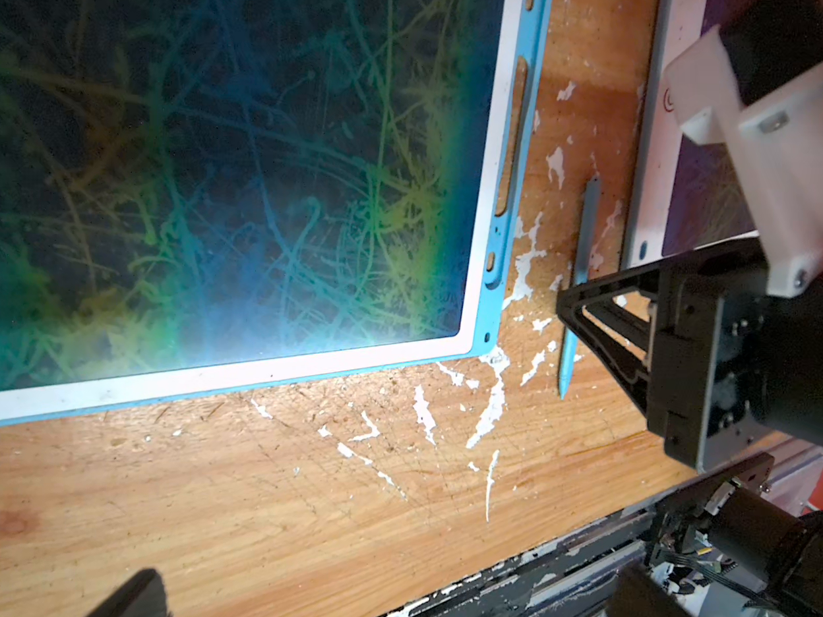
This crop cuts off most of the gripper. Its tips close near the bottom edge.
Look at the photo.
[INFO] fingertip move to the blue stylus (L/R, U/D, F/B): right by 4 inches, up by 2 inches, forward by 7 inches
